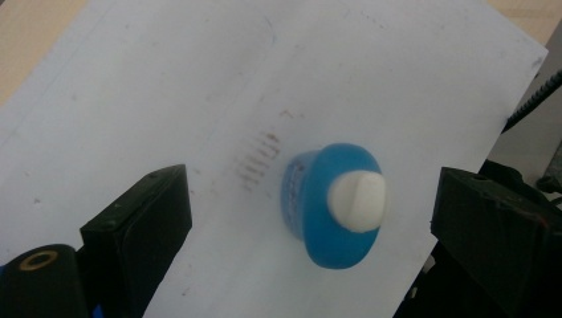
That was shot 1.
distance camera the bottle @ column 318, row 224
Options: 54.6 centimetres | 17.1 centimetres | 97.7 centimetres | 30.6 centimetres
17.1 centimetres
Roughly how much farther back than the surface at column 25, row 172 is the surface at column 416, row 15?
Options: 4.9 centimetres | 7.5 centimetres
4.9 centimetres
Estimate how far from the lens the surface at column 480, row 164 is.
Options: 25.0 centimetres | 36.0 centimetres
36.0 centimetres
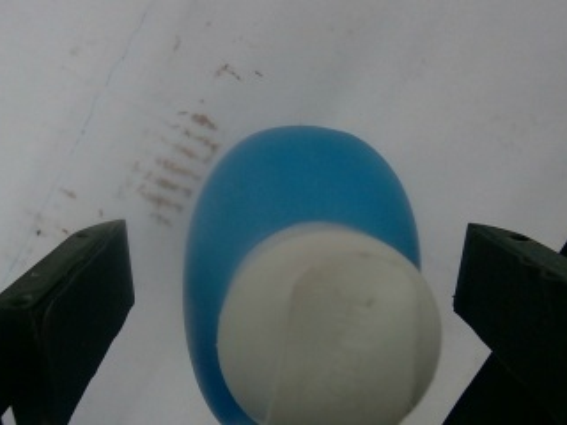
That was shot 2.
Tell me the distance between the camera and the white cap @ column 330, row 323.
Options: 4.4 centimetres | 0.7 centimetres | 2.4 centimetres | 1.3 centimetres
4.4 centimetres
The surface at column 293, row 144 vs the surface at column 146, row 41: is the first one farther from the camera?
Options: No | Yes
No
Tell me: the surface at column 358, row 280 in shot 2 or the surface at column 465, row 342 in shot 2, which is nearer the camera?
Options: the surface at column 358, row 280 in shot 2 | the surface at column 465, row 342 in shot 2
the surface at column 358, row 280 in shot 2
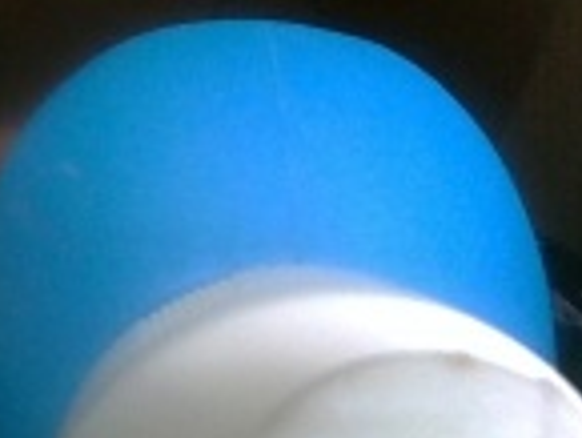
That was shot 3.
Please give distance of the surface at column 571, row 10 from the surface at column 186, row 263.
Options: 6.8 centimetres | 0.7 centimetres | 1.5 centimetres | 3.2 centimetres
6.8 centimetres
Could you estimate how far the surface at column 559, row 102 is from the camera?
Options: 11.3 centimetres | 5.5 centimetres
11.3 centimetres
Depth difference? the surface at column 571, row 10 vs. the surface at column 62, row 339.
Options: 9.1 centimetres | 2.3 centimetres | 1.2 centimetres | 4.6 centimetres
4.6 centimetres
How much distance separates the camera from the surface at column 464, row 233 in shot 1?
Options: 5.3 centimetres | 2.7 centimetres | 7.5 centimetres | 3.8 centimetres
7.5 centimetres
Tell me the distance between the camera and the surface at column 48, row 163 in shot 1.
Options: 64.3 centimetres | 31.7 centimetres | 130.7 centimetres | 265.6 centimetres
31.7 centimetres
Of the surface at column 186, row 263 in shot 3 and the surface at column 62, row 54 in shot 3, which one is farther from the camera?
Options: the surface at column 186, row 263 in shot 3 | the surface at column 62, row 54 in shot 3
the surface at column 62, row 54 in shot 3
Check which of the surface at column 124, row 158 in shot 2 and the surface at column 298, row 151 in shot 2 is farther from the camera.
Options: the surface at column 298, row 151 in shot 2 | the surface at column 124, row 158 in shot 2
the surface at column 124, row 158 in shot 2
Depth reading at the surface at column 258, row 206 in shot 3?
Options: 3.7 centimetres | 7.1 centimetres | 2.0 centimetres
7.1 centimetres
